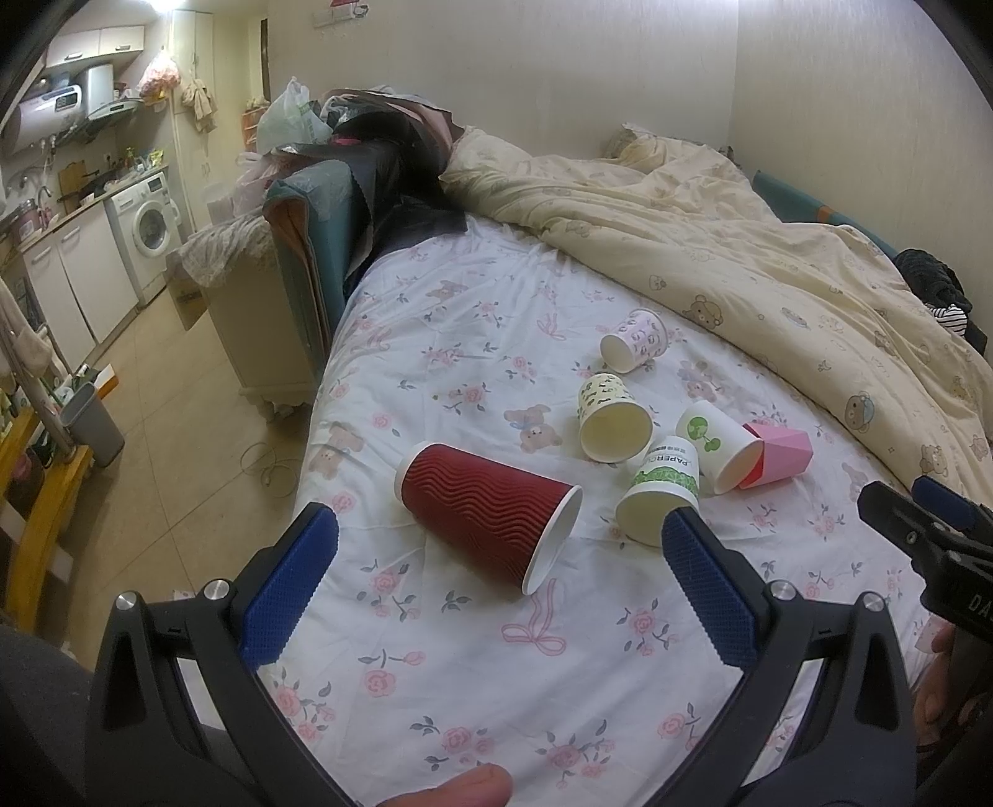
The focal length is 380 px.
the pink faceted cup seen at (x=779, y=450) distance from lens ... 30.6 cm
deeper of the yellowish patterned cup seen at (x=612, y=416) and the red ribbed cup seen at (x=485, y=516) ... The yellowish patterned cup
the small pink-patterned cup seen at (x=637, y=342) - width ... 5.9 cm
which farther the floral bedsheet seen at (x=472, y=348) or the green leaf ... The floral bedsheet
